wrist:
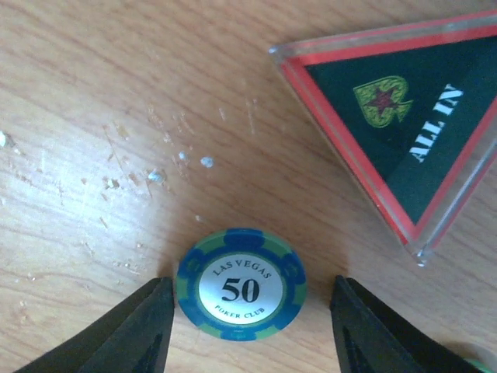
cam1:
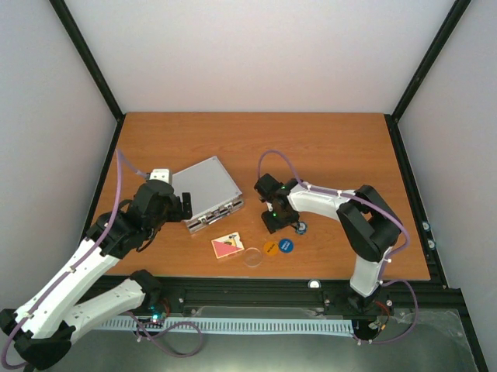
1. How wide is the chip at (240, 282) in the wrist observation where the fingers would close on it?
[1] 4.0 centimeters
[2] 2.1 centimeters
1
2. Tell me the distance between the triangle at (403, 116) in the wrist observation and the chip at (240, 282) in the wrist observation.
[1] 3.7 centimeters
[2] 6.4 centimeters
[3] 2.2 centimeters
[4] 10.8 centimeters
2
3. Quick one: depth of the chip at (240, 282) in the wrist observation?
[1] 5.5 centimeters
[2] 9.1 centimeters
2
